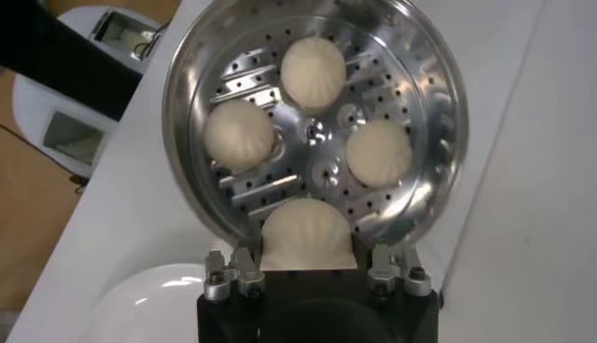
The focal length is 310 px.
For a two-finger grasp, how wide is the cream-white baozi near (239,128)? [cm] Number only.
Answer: 7.5
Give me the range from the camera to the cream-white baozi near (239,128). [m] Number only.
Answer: 0.318
